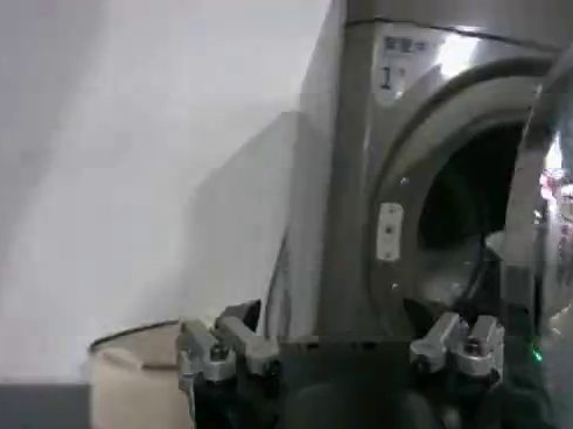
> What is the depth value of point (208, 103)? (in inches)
52.0 inches
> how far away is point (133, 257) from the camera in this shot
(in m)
1.235 metres
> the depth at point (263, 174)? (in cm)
131.7 centimetres
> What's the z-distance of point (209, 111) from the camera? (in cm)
131.8 centimetres
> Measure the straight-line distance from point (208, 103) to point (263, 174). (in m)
0.299 metres
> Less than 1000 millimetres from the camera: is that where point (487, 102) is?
yep
